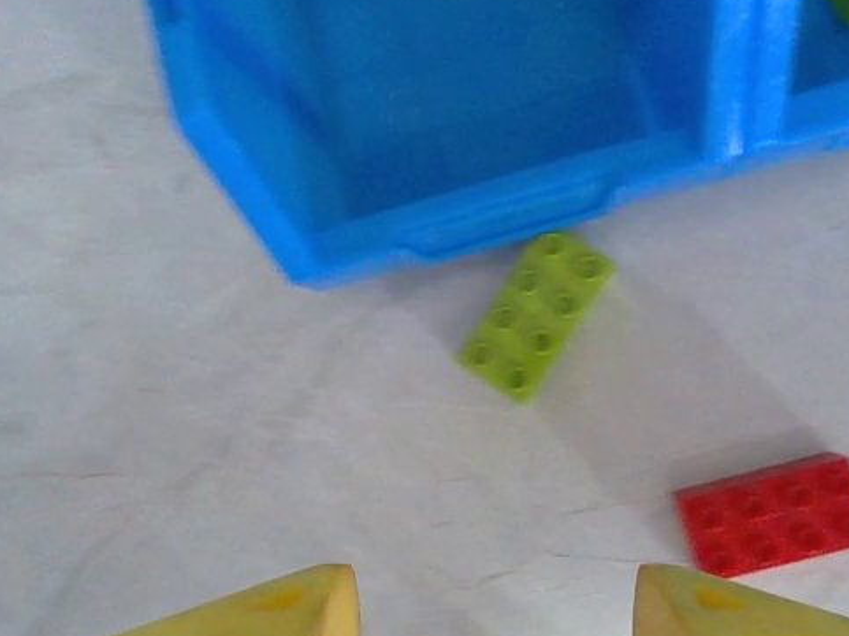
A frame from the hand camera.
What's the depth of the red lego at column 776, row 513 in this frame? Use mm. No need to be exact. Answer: 248 mm.
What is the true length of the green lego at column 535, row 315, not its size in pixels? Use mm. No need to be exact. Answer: It's 63 mm long.
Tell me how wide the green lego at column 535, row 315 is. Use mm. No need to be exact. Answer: Somewhere near 31 mm.
